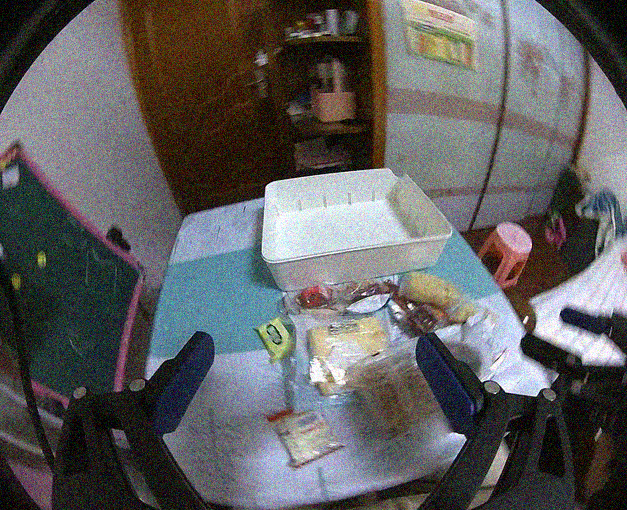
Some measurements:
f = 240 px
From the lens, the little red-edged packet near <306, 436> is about 239 millimetres away.
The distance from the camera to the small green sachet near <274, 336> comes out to 336 millimetres.
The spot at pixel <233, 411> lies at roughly 275 millimetres from the camera.
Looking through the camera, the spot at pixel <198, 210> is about 1660 millimetres away.
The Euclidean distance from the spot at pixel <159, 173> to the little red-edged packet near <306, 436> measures 1691 millimetres.
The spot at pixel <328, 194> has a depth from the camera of 531 millimetres.
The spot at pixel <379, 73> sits 657 millimetres from the camera.
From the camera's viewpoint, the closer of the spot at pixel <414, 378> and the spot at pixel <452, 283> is the spot at pixel <414, 378>.
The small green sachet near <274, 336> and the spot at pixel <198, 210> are 1638 millimetres apart.
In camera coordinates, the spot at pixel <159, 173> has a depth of 1302 millimetres.
